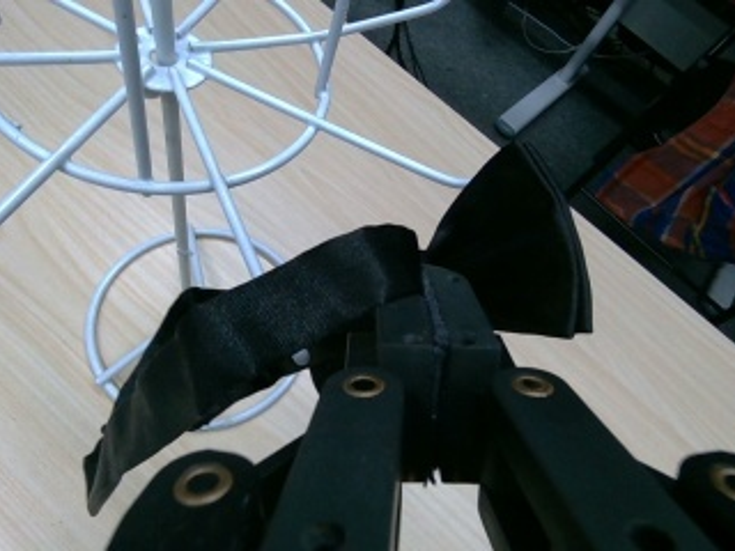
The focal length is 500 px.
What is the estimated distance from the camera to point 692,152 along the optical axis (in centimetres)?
89.2

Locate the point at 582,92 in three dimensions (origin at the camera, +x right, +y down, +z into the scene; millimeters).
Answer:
(677, -577, 1559)

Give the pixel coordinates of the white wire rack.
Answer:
[164,138]

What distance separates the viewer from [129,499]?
27.1 centimetres

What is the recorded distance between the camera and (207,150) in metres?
0.137

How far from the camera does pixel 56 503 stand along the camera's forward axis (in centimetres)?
26.2

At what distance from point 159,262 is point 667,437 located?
396mm

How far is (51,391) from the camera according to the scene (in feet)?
0.933

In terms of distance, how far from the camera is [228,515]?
0.053m

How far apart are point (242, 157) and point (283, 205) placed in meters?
0.052

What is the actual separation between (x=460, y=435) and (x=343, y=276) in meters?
0.034

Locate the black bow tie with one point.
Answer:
(347, 304)

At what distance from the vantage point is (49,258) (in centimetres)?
31.7

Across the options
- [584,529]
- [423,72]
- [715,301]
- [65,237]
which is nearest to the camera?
[584,529]

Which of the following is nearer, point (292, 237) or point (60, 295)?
point (60, 295)

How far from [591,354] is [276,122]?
1.041 ft

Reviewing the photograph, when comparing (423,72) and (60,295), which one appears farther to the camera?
(423,72)

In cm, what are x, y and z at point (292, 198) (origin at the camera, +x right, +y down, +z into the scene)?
(-5.7, -5.9, 38.5)

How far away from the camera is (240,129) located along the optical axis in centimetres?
40.1
